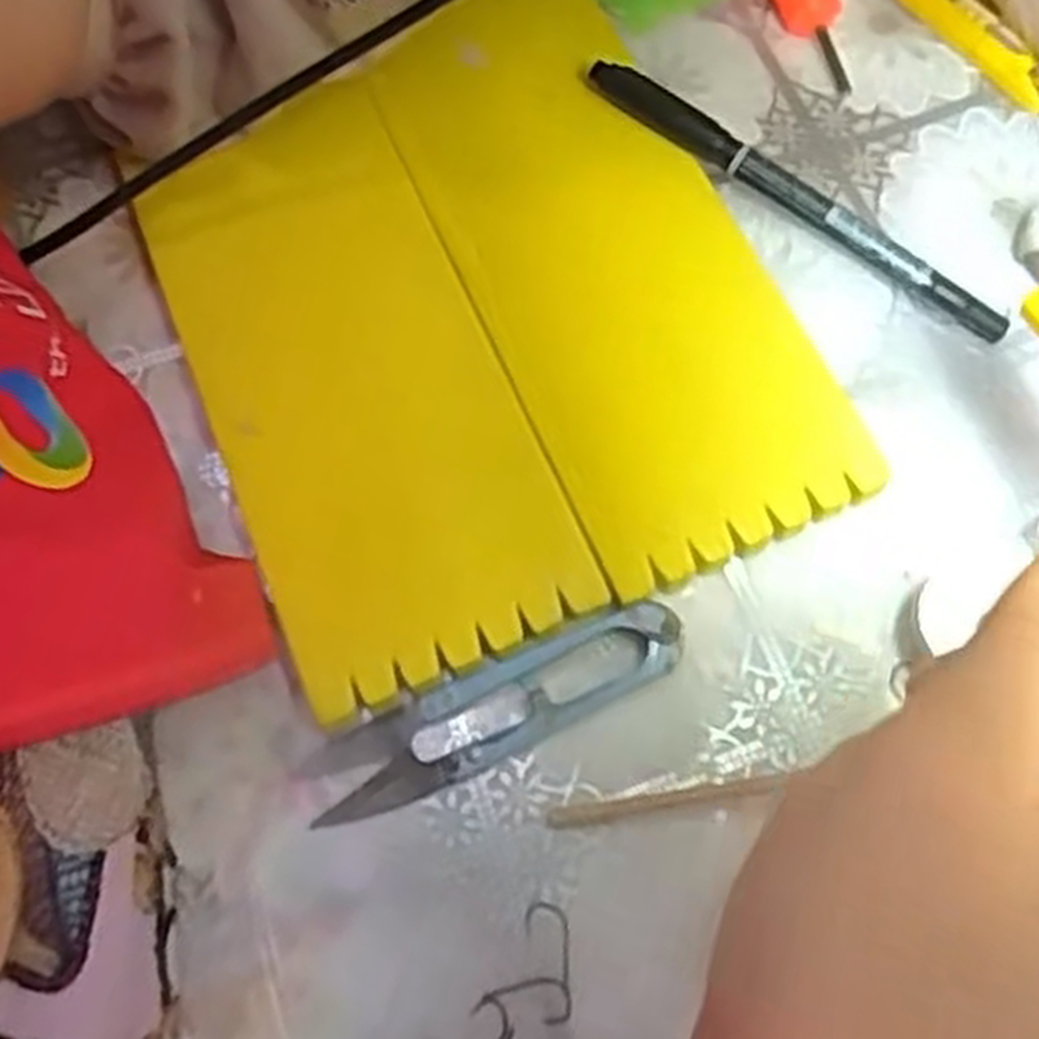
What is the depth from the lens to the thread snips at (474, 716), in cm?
31.1
